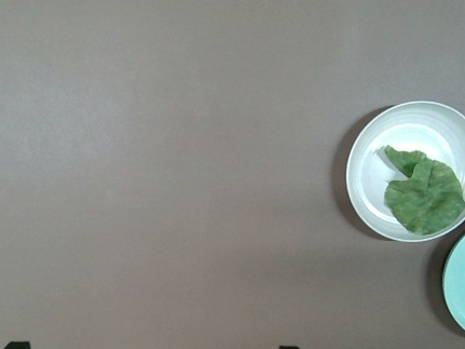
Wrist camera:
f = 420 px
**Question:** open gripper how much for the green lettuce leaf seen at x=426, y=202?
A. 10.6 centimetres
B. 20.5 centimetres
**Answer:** A. 10.6 centimetres

